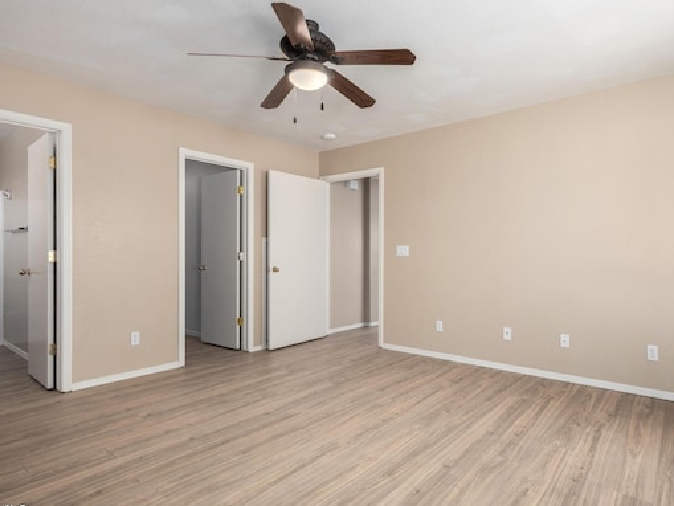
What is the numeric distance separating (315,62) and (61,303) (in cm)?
275

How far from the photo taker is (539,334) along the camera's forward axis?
11.7 ft

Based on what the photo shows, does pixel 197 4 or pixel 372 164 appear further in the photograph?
pixel 372 164

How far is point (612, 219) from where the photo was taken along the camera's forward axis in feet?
10.4

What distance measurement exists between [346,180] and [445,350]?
8.69 ft

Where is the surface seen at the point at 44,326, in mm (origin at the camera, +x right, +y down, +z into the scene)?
(-2371, 597, 3408)

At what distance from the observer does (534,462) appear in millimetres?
2105

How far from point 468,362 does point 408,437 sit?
1829mm

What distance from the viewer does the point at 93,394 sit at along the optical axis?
327cm

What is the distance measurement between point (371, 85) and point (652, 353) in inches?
119

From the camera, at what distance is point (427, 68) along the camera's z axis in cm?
289

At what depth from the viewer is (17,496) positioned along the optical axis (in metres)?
1.93

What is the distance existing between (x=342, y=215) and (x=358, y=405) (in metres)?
3.33

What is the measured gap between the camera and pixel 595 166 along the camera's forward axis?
326cm

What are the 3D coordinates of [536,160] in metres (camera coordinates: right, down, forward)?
(1.83, -0.84, 3.59)

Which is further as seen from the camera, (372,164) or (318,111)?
(372,164)

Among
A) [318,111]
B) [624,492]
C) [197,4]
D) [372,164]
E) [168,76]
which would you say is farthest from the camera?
[372,164]

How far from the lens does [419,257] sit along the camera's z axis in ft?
14.5

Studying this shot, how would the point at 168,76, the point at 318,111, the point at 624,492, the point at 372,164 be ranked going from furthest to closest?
the point at 372,164, the point at 318,111, the point at 168,76, the point at 624,492

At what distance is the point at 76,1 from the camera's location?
89.0 inches

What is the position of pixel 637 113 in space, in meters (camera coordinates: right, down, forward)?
(2.37, -1.10, 3.05)

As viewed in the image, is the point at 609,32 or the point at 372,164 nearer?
the point at 609,32

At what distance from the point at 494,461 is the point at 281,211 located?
346 centimetres
